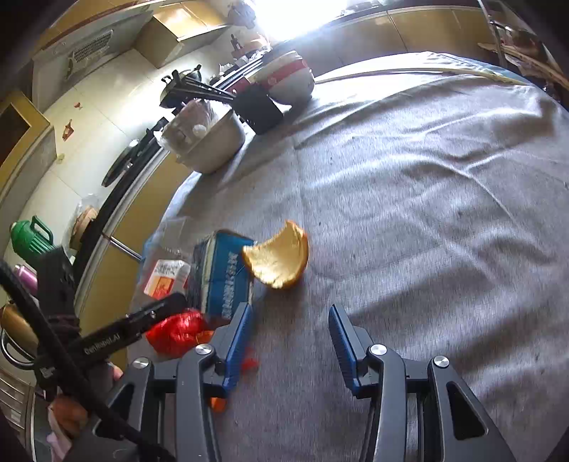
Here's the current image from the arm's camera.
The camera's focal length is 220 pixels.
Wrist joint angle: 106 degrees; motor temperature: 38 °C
Q: Please report the distance between the lens and the spot seen at (220, 280). Roughly is fine. Don't use digits.
A: Sixteen centimetres
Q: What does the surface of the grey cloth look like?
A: Creased and wrinkled
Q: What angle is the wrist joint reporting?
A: The wrist joint is reporting 106 degrees.
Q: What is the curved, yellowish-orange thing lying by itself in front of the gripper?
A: It looks like a piece of fruit peel.
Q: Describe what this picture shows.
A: A robot gripper with dark fingers is over a table covered in a grey cloth, with a curved piece of peel, a blue package and some bowls on it, and a kitchen counter and cupboards to the left.
